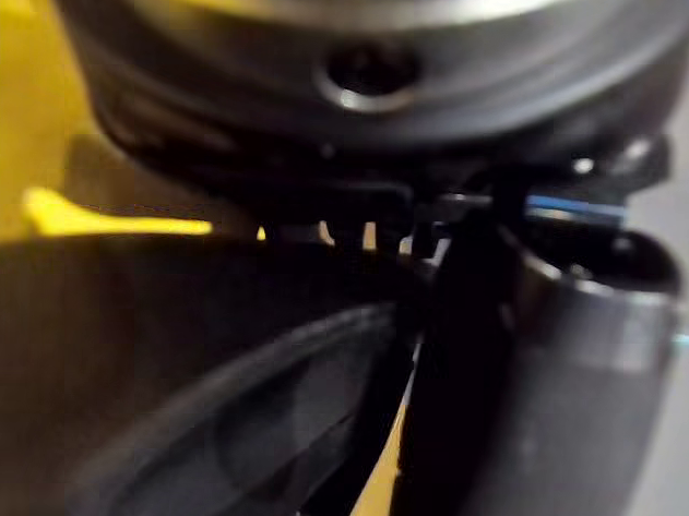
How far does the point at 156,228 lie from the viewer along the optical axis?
77 millimetres

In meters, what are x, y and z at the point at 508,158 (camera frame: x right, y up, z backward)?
(0.023, 0.014, -0.045)

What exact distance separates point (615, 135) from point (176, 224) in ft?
0.30

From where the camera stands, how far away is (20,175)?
8.9 cm

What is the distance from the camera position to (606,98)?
3.8cm

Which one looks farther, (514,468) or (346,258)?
(346,258)

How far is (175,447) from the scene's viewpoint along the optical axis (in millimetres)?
42

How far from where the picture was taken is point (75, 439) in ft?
0.12

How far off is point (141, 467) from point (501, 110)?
0.200ft

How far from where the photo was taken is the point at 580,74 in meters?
0.04

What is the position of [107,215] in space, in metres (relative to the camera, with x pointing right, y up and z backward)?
(-0.071, 0.013, -0.102)

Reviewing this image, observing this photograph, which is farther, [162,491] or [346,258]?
[346,258]

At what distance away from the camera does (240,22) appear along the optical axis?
0.04 meters

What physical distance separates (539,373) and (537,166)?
2.8 cm

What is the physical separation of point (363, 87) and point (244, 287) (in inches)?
1.43

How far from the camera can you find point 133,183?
10.2 centimetres

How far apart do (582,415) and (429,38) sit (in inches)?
1.73

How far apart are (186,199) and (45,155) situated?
4.3 cm

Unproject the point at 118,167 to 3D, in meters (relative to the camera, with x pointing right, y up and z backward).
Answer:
(-0.067, 0.027, -0.101)

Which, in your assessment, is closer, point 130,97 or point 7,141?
point 130,97

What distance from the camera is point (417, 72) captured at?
3.8cm
